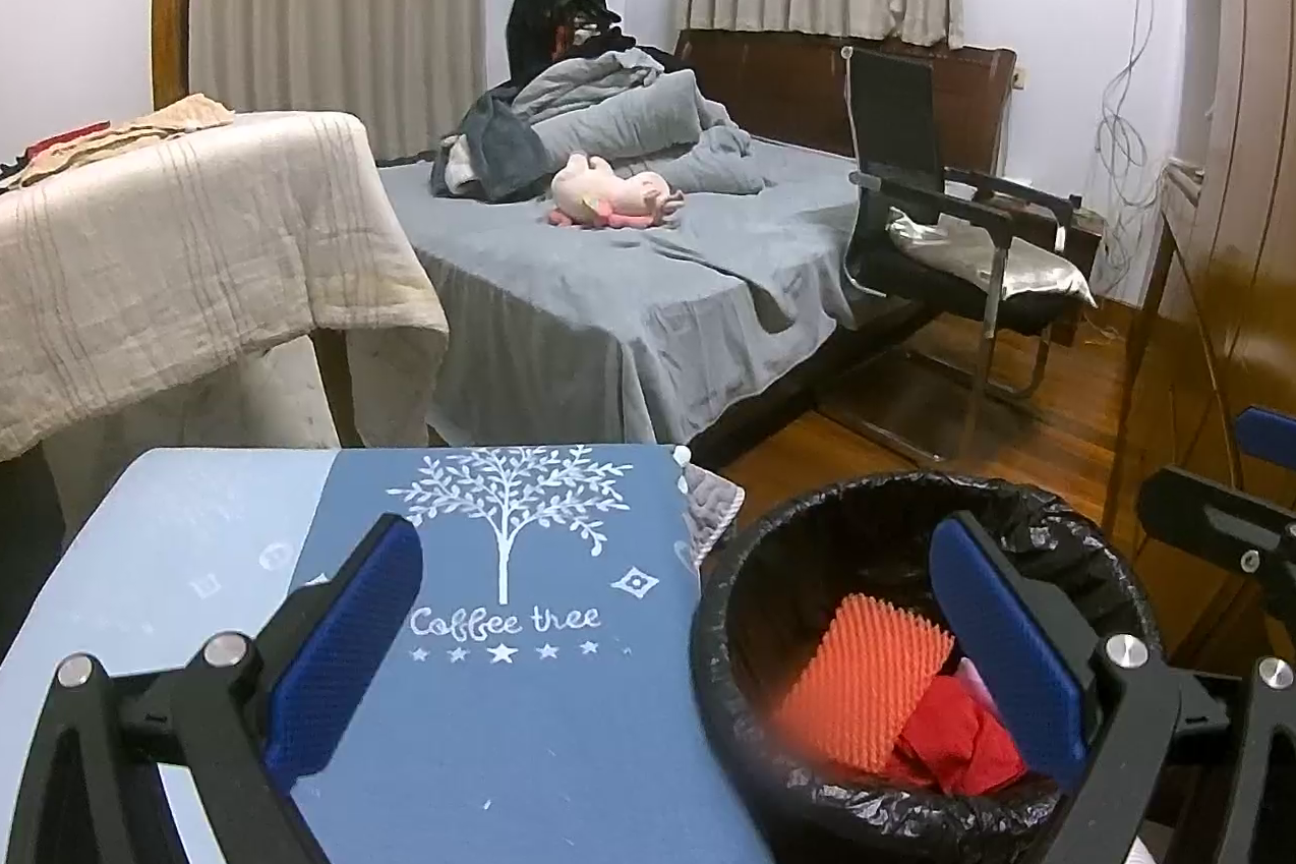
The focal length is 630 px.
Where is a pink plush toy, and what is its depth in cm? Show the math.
Position in the image: (590, 198)
Endpoints: (551, 188), (682, 196)
Size in the image = √((682 − 551)² + (196 − 188)²) = 131 px
True size ≈ 30.3 cm
Distance from the camera = focal length × true size / size in the image = 630 × 30.3 / 131 = 145.7 cm
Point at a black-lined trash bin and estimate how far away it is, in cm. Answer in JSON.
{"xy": [867, 851], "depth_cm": 22.8}
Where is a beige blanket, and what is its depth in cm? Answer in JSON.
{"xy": [256, 198], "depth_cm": 59.9}
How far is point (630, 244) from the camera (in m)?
1.25
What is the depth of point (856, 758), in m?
0.35
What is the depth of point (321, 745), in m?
0.07
